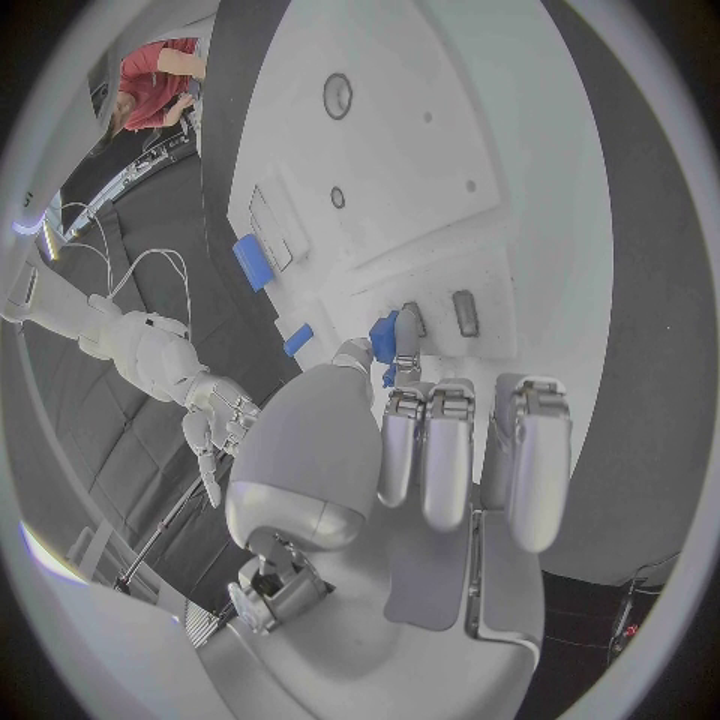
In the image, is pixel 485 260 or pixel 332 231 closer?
pixel 485 260

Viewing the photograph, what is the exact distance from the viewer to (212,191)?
26.2 cm

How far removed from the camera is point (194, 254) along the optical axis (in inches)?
27.58

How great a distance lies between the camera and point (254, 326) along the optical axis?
1.709ft

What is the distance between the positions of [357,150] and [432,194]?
0.153 feet

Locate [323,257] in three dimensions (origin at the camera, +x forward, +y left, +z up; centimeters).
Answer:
(16.7, 3.5, 7.3)

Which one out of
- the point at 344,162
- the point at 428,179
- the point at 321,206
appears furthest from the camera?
the point at 321,206

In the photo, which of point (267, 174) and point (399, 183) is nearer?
point (399, 183)

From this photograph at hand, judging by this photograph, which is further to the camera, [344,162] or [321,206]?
[321,206]

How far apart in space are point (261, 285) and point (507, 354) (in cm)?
26.9

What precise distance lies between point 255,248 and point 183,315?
0.858m

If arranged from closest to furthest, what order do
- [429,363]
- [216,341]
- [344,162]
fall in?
[344,162] → [429,363] → [216,341]

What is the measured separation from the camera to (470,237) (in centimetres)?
8.6

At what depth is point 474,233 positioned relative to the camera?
0.083 metres

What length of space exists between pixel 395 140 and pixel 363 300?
9.1 centimetres

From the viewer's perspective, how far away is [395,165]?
82 mm

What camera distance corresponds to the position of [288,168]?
13.1cm

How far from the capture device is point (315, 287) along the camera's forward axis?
0.657ft

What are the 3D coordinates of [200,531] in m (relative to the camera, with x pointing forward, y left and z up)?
(0.732, 0.861, -0.719)

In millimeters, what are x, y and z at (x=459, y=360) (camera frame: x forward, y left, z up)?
(133, -67, 1)

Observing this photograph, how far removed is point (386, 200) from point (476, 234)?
49 mm

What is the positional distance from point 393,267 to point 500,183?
76 millimetres

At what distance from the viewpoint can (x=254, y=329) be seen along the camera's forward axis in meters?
0.541
